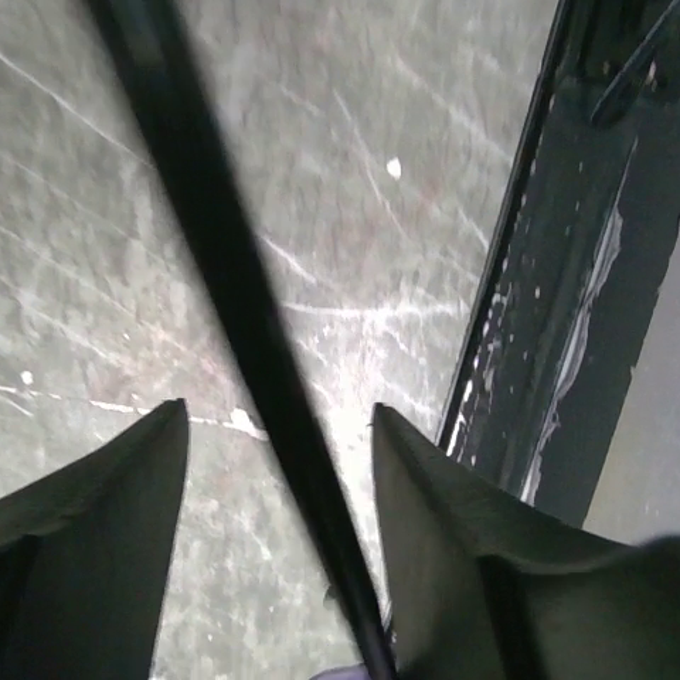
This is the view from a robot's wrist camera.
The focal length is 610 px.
[INFO] the black shaft at (140,27) fingertip range: 26.3 cm
